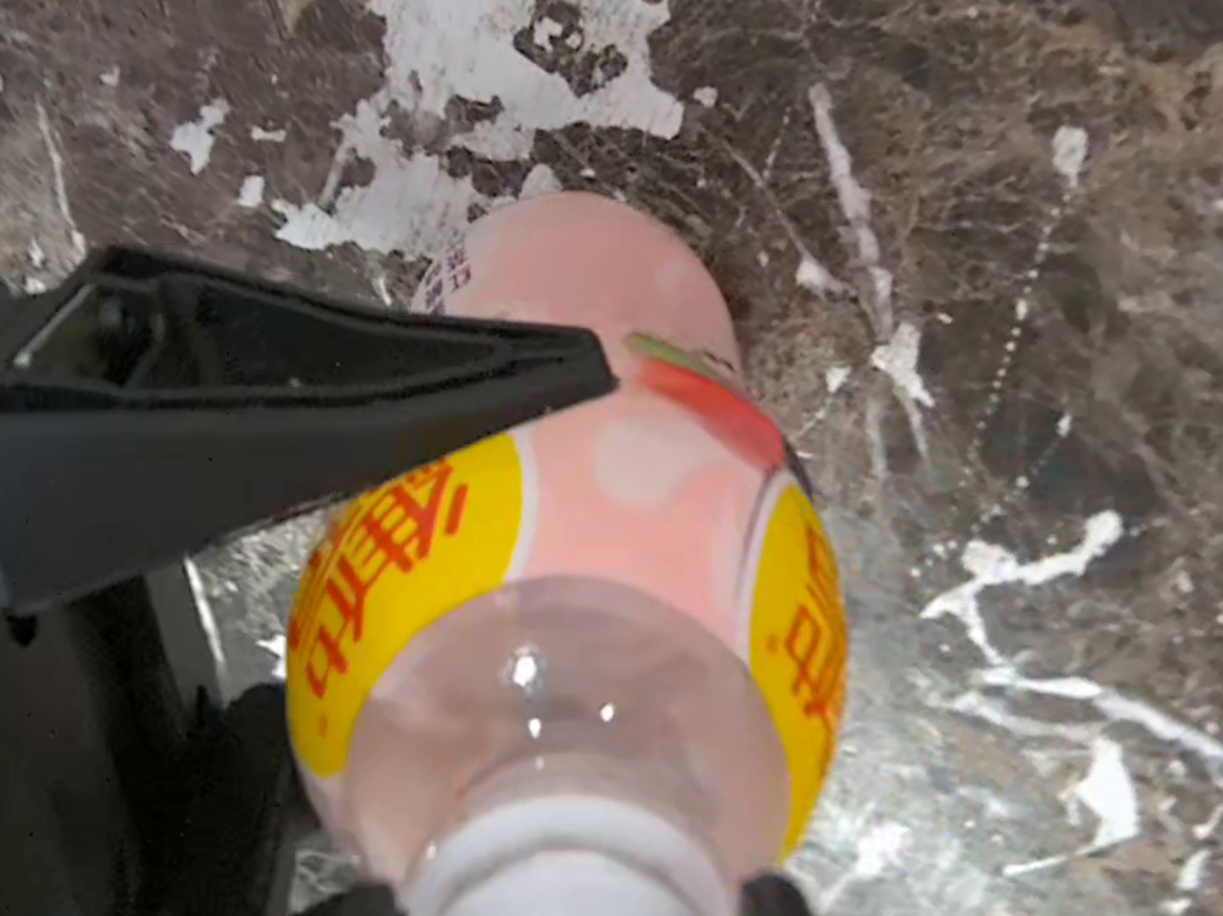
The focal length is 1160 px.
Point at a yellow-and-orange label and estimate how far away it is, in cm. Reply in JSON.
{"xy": [422, 542], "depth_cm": 13.3}
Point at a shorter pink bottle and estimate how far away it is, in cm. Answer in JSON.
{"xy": [571, 615], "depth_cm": 12.4}
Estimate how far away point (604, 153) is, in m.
0.299
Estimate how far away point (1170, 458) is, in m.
0.255
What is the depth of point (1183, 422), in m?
0.254
